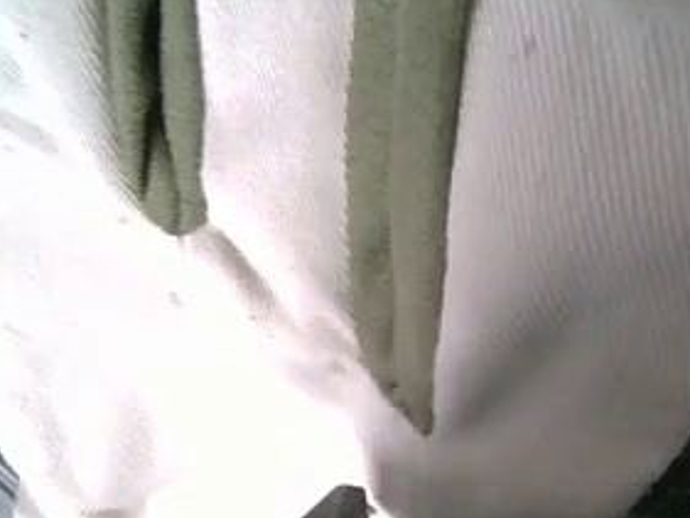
Query: I want to know how far the surface at (261, 155) is from the surface at (345, 57).
Result: 2.0 centimetres.
Query: Would the surface at (632, 25) be more than 4 centimetres from the camera in this shot?
Options: Yes | No
Result: Yes
Query: Order the surface at (345, 57) and the surface at (597, 168) by distance to the camera: which is closest?
Options: the surface at (597, 168) | the surface at (345, 57)
Result: the surface at (597, 168)
